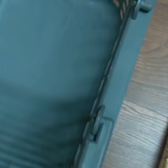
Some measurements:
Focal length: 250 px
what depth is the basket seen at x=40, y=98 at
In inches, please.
17.3
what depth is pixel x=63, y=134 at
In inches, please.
16.7
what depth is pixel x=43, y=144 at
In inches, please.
16.6
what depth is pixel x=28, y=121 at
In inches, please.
17.0
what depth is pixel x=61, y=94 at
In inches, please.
17.3
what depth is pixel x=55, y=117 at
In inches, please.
17.0
